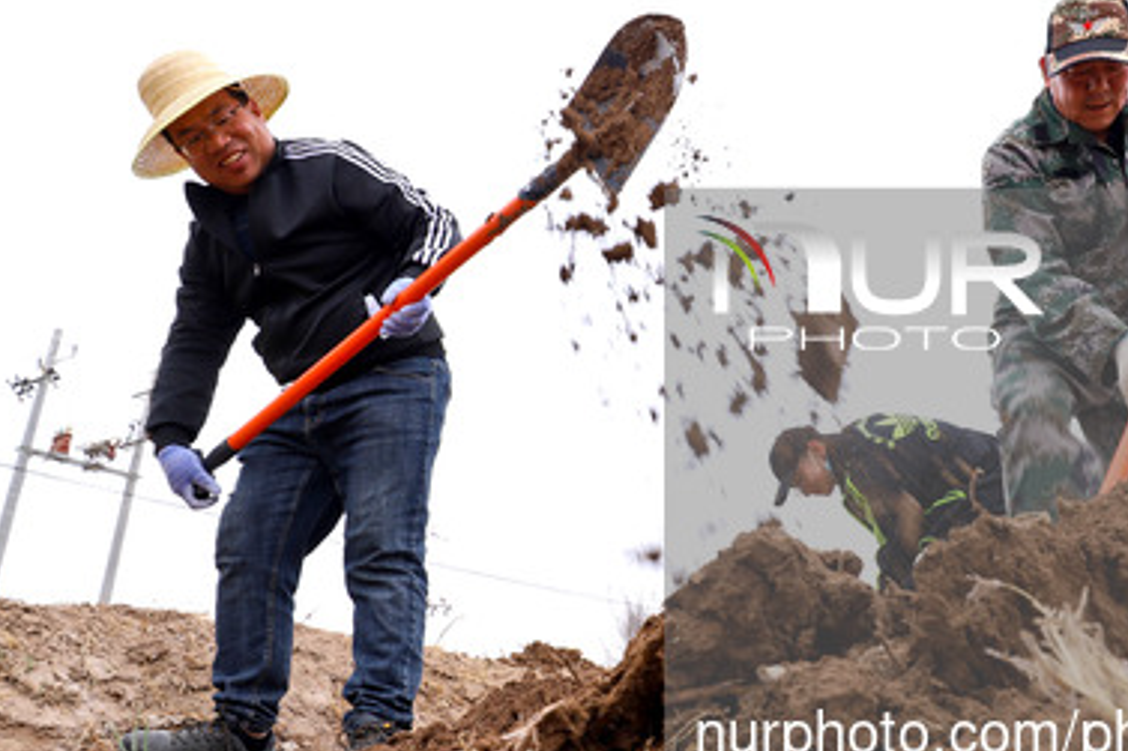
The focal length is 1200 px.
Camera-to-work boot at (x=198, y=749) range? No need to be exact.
The work boot at (x=198, y=749) sits about 8 feet away.

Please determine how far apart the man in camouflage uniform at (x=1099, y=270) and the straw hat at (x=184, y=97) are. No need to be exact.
Roughly 7 feet.

